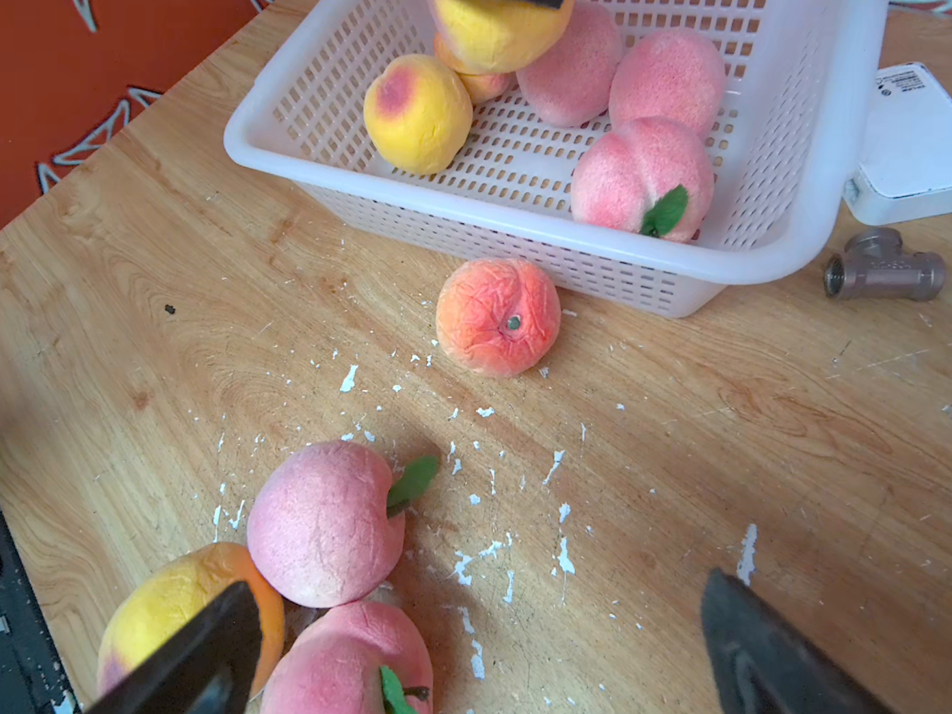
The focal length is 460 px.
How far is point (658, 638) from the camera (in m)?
0.220
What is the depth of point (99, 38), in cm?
53.9
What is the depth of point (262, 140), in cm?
31.2
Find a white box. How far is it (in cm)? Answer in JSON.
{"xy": [931, 169], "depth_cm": 27.3}
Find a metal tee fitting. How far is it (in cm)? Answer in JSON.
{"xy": [872, 269], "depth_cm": 25.4}
